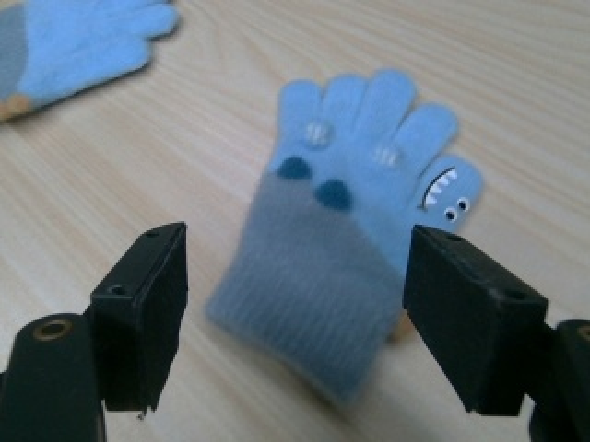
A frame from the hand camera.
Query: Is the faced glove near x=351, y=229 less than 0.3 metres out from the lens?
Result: yep
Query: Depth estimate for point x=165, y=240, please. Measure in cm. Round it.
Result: 9 centimetres
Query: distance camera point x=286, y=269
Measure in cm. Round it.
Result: 14 centimetres
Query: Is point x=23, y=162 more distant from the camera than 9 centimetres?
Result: yep
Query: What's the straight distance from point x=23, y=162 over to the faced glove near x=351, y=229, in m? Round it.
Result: 0.15 metres
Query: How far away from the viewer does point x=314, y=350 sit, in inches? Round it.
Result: 5 inches
